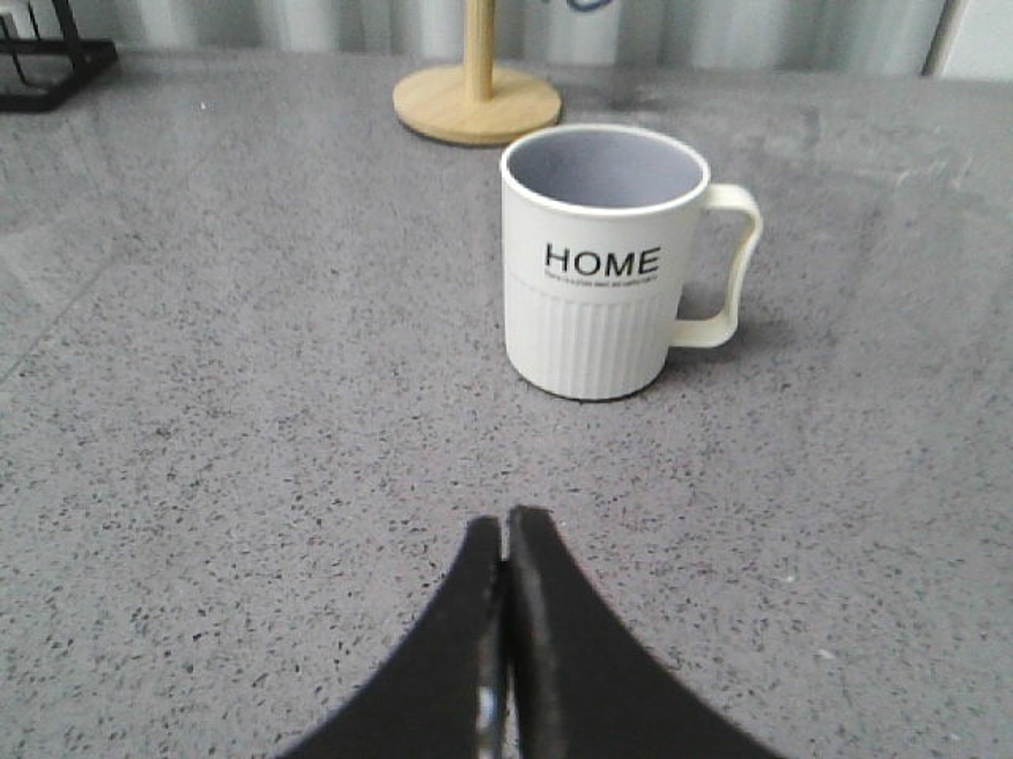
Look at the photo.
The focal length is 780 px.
With respect to the wooden mug tree seen at (472, 103), the black rack seen at (89, 56) is positioned to the left in the frame.
Carrying the black rack seen at (89, 56) to the cup seen at (618, 225) means a horizontal move to the right in the frame.
the black rack seen at (89, 56) is the destination; in depth from the camera, the cup seen at (618, 225) goes farther
the depth move for the wooden mug tree seen at (472, 103) to reach the cup seen at (618, 225), relative to the camera, is closer
